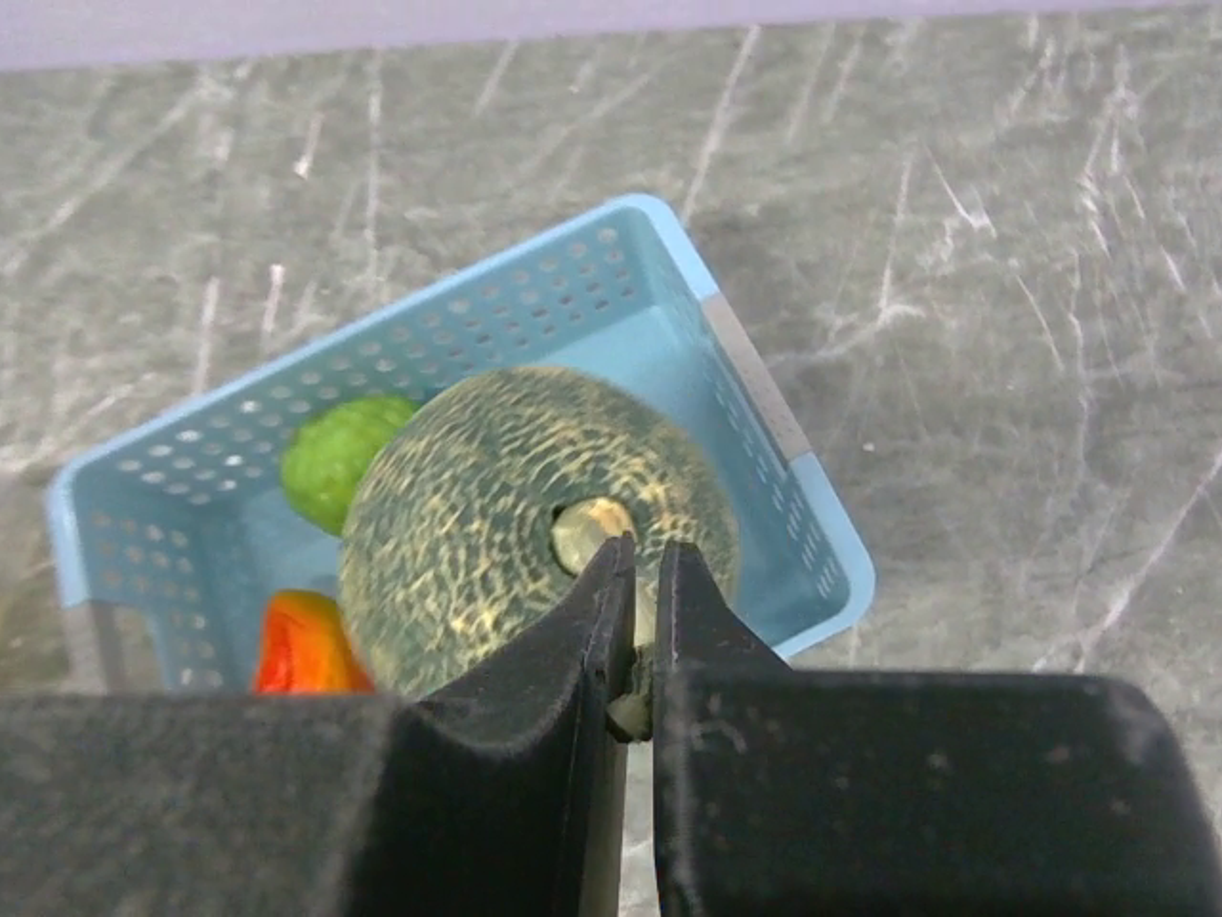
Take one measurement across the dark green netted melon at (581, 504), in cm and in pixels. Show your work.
Actual size: about 10.5 cm
Opposite edges: (340, 559), (714, 474)
Size in pixels = sqrt((714 - 340)^2 + (559 - 474)^2) = 384 px
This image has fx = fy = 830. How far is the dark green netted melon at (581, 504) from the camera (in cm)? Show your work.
Distance = focal length * actual size / size in pixels = 830 * 10.5 / 384 = 22.7 cm
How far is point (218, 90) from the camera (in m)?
0.53
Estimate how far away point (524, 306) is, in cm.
39.7
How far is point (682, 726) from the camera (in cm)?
3.3
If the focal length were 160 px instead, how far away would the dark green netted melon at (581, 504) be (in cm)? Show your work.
Distance = focal length * actual size / size in pixels = 160 * 10.5 / 384 = 4.4 cm
